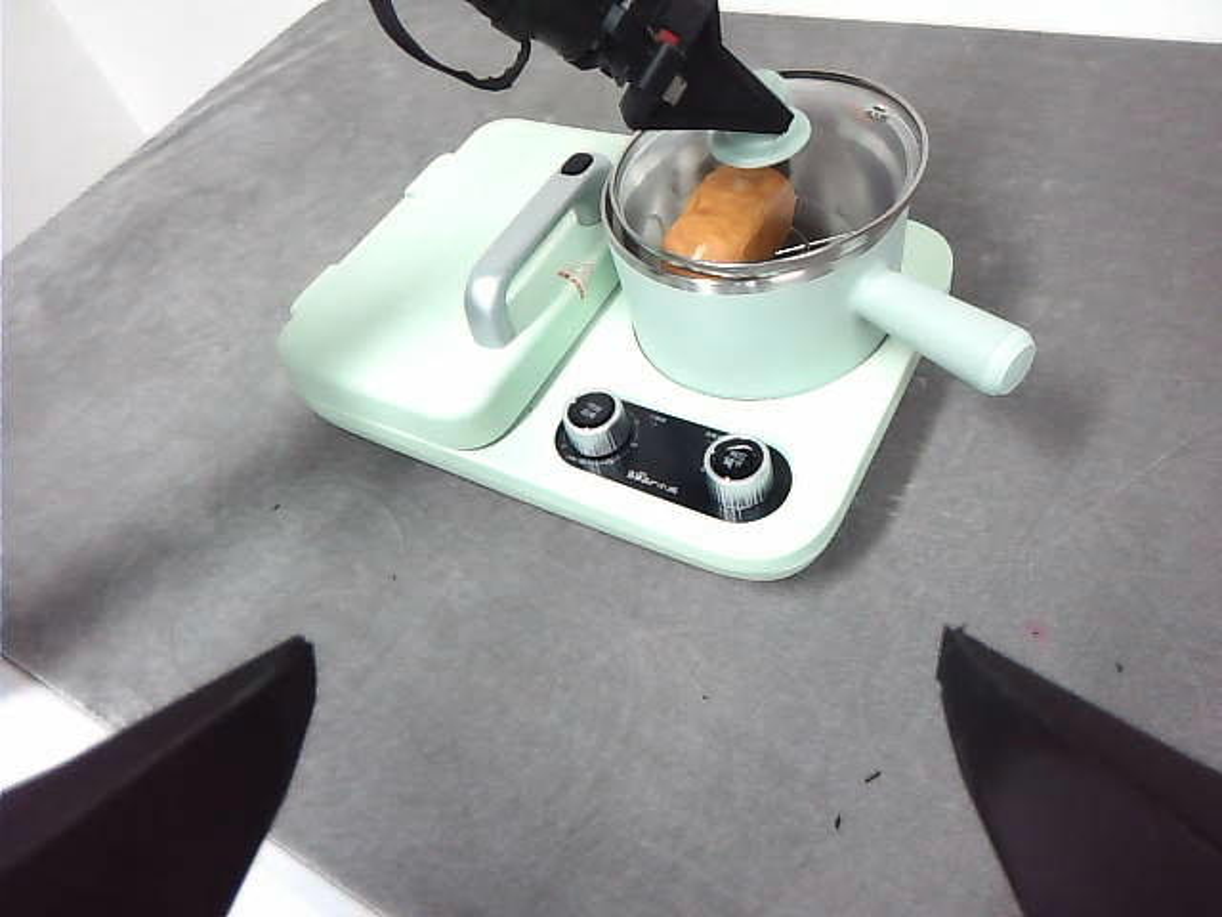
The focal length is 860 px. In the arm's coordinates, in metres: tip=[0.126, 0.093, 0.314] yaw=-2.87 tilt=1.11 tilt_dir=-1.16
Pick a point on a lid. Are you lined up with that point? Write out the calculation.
Lid: pixel (854, 176)
Spot straight below the gripper: below the picture
Offset right in the picture ≈ 0.078 m
Offset up in the picture ≈ 0.337 m
Picture right, in the arm's axes = (cos(yaw), sin(yaw)) = (cos(-2.87), sin(-2.87)) = (-0.963, -0.268)
Picture up, in the arm's axes = (-sin(yaw), cos(yaw)) = (0.268, -0.963)
Move = offset right · picture right + offset up · picture up = 0.078 · (-0.963, -0.268) + 0.337 · (0.268, -0.963) = (0.015, -0.345) m
Goal = tip + move = (0.126, 0.093) + (0.015, -0.345) = (0.141, -0.252) m
Distance to move = √(0.015² + (-0.345)²) = 0.345 m
Lined up (within 0.02 m)? 0.345 ≥ 0.02, so no
